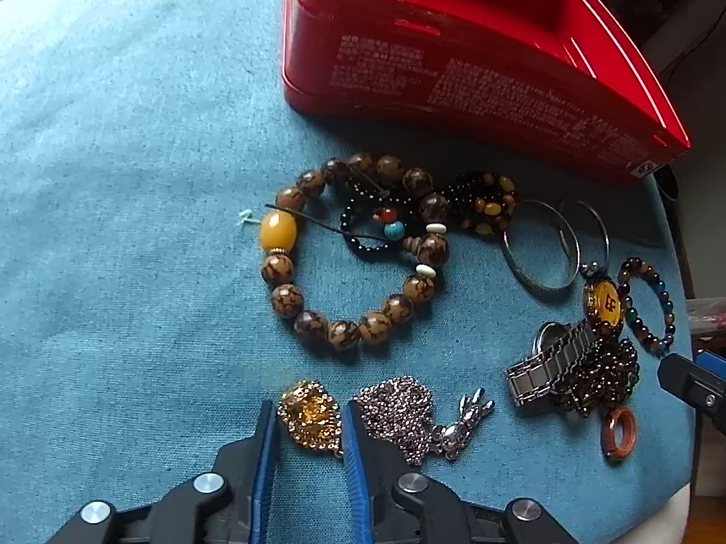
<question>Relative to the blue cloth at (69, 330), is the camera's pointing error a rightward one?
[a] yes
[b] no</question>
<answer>[a]</answer>
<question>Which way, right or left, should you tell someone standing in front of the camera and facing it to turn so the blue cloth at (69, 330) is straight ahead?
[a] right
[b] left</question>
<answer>[a]</answer>
